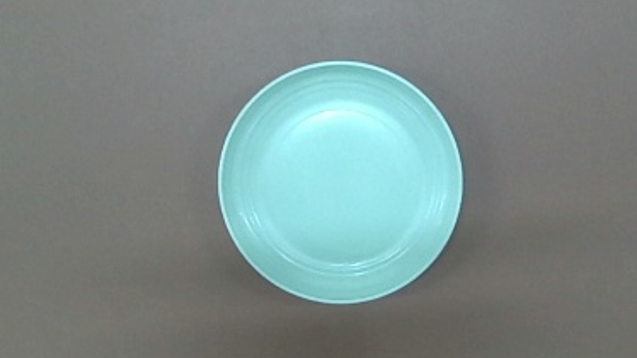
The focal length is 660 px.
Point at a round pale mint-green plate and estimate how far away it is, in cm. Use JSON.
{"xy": [338, 161], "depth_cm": 55.0}
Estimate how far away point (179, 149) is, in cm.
55.6
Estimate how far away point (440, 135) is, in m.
0.531
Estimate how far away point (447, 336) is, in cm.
57.2
